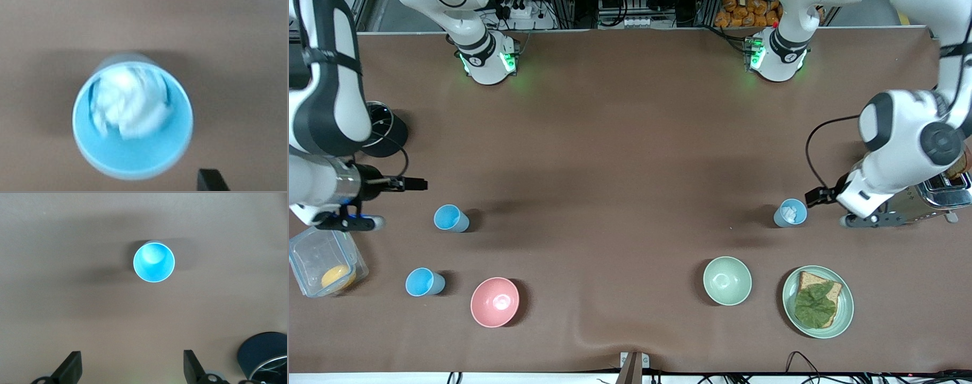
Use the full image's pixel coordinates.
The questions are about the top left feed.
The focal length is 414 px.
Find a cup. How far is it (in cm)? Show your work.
Location: (131, 156)
Opposite edges: (94, 167), (169, 73)
Apparent span = sqrt((169 - 94)^2 + (167 - 73)^2) = 120 px
Physical span ≈ 8.3 cm
Depth = focal length * physical span / apparent span = 414 * 8.3 / 120 = 28.6 cm
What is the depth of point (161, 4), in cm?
33.3
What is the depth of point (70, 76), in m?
0.343
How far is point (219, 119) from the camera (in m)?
0.348
